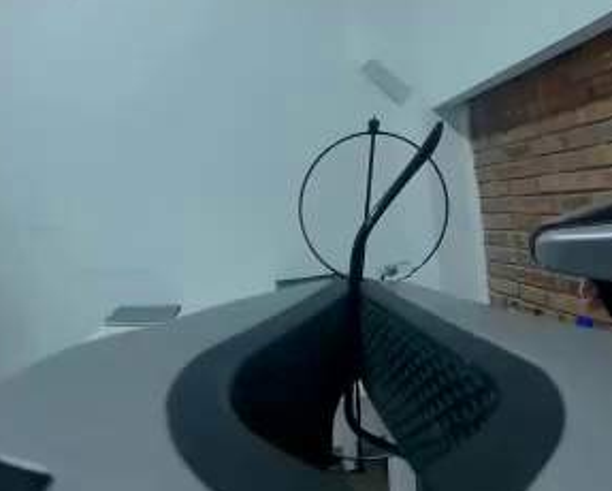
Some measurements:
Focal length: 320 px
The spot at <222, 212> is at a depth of 123 centimetres.
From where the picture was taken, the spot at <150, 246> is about 121 centimetres away.
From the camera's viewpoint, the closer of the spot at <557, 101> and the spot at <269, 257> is the spot at <557, 101>.
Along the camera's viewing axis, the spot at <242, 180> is 122 centimetres out.
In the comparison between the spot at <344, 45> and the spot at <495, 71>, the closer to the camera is the spot at <495, 71>.
